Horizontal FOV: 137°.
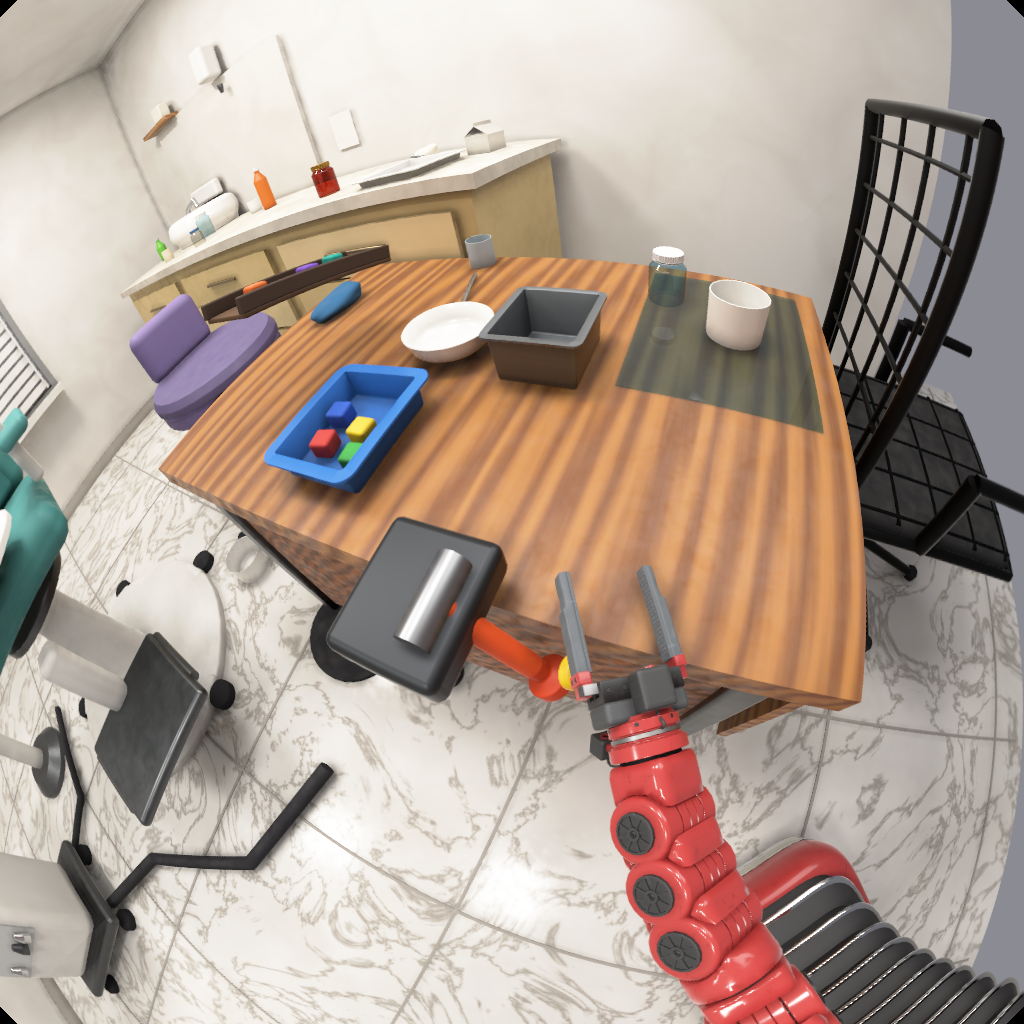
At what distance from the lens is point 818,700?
1.117 ft

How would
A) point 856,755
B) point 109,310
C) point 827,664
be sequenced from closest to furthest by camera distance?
point 827,664 < point 856,755 < point 109,310

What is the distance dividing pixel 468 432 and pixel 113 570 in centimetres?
243.6

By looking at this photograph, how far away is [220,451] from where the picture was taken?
70.9 centimetres

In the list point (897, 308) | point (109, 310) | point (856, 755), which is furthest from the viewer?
point (109, 310)

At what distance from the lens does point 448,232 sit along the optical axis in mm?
1012

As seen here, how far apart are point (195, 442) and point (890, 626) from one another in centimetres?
199.3

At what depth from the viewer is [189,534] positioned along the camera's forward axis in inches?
66.03

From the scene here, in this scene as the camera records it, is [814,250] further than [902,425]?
Yes

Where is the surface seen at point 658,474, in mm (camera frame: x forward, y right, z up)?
(514, 183, 47)

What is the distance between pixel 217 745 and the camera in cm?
107.4

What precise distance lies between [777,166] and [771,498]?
4.819 ft

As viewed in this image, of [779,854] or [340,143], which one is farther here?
[340,143]

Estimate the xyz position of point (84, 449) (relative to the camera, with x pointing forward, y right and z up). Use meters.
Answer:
(2.119, -3.314, 0.484)

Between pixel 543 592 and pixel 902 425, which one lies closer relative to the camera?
pixel 543 592

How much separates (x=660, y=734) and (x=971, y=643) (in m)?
1.609

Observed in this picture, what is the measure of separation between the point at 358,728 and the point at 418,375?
1.012 m

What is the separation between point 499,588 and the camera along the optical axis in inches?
18.05

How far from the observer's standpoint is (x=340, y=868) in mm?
839

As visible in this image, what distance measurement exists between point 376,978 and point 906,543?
1.694 metres

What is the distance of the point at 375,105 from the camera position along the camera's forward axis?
1243 millimetres

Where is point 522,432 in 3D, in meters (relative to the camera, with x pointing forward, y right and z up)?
(0.591, 0.015, 0.111)

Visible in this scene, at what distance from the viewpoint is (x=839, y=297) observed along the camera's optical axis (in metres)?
0.760
